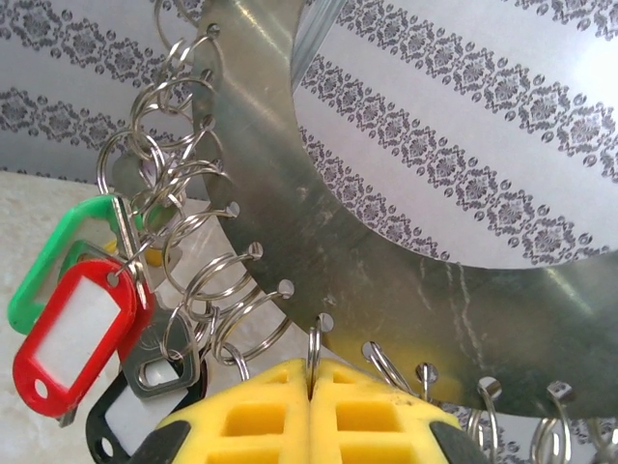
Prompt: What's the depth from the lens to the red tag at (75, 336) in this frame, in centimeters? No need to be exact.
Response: Around 10 cm.

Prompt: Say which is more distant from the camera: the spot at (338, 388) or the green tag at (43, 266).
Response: The green tag at (43, 266) is the farther one.

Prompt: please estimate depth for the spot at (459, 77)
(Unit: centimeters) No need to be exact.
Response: Looks like 59 cm.

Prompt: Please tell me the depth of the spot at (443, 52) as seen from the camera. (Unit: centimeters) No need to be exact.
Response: Around 61 cm.

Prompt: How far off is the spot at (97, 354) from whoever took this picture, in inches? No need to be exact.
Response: The spot at (97, 354) sits about 4 in away.

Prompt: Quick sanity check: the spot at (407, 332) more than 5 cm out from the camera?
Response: Yes.

